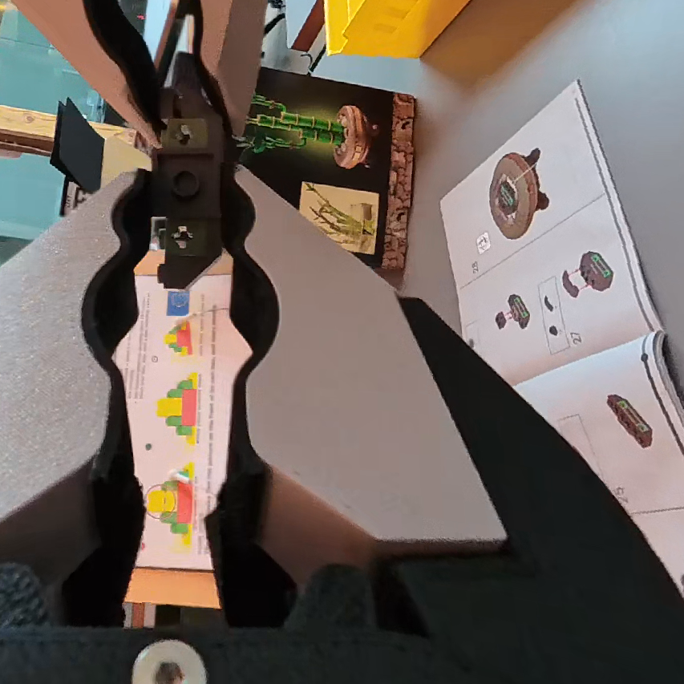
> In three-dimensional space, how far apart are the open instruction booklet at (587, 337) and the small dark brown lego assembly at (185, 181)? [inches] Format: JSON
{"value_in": 15.4}
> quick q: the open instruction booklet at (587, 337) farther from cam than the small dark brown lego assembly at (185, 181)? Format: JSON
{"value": true}
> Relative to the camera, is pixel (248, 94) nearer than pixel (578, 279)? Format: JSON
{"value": true}
